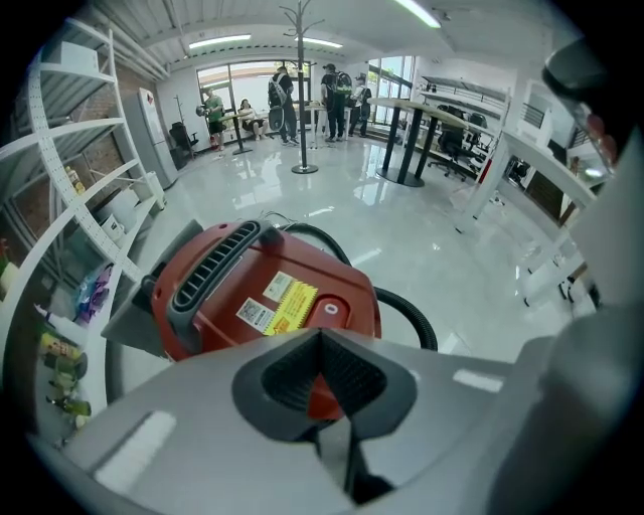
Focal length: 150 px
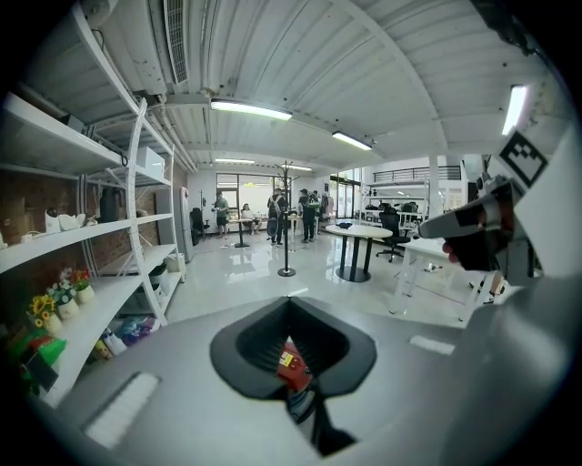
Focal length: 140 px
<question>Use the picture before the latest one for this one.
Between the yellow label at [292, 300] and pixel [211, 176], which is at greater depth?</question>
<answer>Pixel [211, 176].</answer>
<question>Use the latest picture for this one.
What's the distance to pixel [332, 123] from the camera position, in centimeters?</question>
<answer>About 235.6 cm.</answer>
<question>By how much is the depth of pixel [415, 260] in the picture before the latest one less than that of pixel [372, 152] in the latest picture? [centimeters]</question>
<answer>252.4 cm.</answer>
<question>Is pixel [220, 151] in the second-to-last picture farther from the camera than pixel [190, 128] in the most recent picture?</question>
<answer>Yes.</answer>
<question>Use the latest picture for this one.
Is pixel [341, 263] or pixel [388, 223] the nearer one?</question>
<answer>Pixel [341, 263].</answer>
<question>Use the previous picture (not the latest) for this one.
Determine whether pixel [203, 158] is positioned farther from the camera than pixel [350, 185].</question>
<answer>Yes.</answer>
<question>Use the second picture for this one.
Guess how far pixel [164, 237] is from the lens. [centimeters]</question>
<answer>About 212.2 cm.</answer>
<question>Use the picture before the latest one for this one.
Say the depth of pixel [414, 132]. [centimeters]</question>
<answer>About 95.3 cm.</answer>
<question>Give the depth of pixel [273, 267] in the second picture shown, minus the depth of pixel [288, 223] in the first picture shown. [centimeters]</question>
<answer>153.2 cm.</answer>
